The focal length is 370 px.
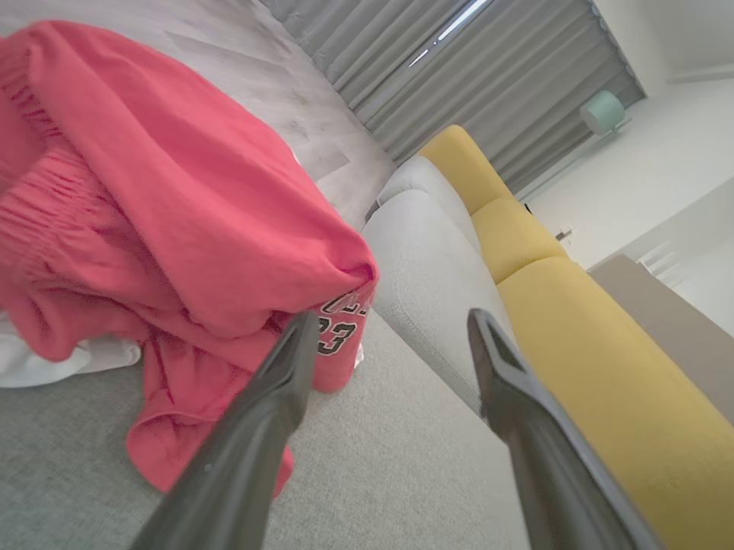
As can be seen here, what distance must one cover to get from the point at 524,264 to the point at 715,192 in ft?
3.031

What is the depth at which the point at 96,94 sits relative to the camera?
5.40 inches

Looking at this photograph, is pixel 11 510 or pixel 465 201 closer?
pixel 11 510

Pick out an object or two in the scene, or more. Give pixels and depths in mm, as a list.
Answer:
- yellow cushion (589,367): 947 mm

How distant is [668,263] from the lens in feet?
5.411

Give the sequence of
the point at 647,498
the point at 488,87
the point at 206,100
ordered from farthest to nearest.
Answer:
1. the point at 488,87
2. the point at 647,498
3. the point at 206,100

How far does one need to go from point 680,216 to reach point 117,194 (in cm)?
216.7

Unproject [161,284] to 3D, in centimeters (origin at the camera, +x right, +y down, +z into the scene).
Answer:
(-7.6, 0.4, 14.3)

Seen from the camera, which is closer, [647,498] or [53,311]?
[53,311]

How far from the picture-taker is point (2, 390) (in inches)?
5.48

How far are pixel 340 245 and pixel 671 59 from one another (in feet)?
13.083

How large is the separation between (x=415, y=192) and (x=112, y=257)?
4.661ft

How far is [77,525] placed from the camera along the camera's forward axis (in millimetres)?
131

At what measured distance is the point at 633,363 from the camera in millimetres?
874

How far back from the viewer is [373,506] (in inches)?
9.11

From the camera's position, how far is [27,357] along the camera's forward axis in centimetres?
13.5

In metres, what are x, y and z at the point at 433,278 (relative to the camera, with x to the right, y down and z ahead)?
(0.143, 0.008, 0.784)

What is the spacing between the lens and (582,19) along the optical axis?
114.68 inches
